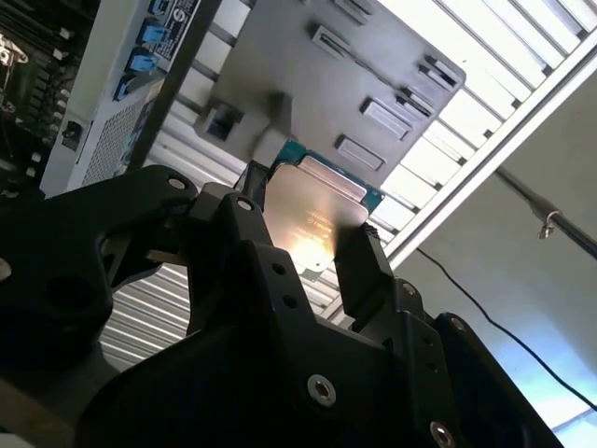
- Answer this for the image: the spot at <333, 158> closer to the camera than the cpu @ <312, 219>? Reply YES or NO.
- NO
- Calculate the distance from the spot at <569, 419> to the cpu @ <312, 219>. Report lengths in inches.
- 116.4 inches
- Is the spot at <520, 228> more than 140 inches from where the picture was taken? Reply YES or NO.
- NO
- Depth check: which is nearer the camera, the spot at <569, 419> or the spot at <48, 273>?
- The spot at <48, 273>
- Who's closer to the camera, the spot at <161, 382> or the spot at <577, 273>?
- The spot at <161, 382>
